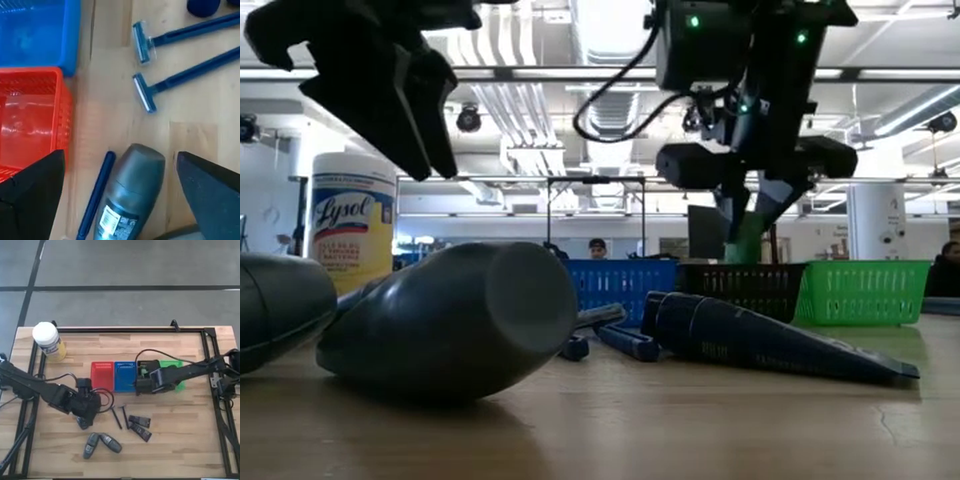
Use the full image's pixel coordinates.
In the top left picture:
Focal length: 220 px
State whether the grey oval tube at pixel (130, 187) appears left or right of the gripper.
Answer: right
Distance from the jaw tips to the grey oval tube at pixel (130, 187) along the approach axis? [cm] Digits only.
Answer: 5.0
